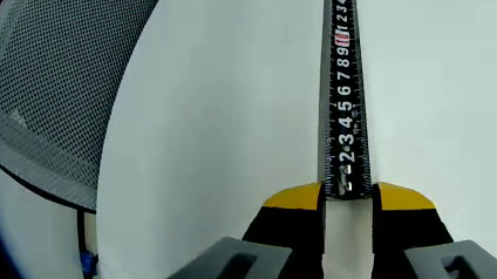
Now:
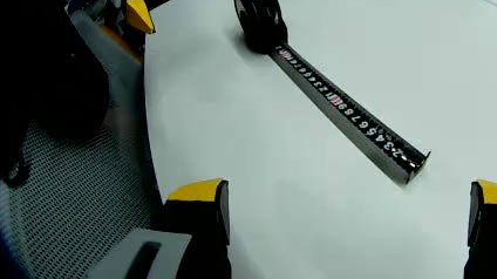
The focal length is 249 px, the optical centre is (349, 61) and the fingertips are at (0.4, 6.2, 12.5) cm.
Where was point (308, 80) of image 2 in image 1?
out of view
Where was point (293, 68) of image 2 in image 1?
out of view
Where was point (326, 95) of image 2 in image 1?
[337, 27]
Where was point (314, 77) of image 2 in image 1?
[345, 0]
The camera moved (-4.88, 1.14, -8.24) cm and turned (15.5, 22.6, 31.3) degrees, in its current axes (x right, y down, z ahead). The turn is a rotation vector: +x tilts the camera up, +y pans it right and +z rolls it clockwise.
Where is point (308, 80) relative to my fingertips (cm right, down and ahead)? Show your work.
Same point in image 1: out of view, so can't triangulate
Estimated depth ~ 25.8 cm
Right of the camera = (x - centre x) * depth / focal length = (308 - 349) * 25.8 / 249 = -4.2 cm
Down from the camera = (y - centre y) * depth / focal length = (80 - 61) * 25.8 / 249 = 2.0 cm
From the fingertips = (right, down, depth) - fingertips = (-4.2, 2.0, 25.8) - (0.4, 6.2, 12.5) = (-4.6, -4.2, 13.3) cm
Between the fingers? no
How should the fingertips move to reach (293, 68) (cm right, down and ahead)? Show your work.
Same point in image 1: out of view, so can't triangulate
Estimated depth ~ 27.0 cm
Right of the camera = (x - centre x) * depth / focal length = (293 - 349) * 27.0 / 249 = -6.1 cm
Down from the camera = (y - centre y) * depth / focal length = (68 - 61) * 27.0 / 249 = 0.8 cm
From the fingertips = (right, down, depth) - fingertips = (-6.1, 0.8, 27.0) - (0.4, 6.2, 12.5) = (-6.5, -5.4, 14.5) cm
Between the fingers? no
